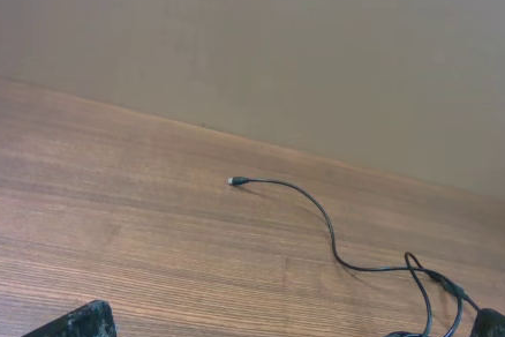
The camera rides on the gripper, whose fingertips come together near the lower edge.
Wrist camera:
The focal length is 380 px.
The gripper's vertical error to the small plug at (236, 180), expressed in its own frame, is 12.7 cm down.
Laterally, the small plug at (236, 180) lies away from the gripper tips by 7.9 cm left.
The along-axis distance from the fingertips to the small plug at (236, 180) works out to 36.7 cm.
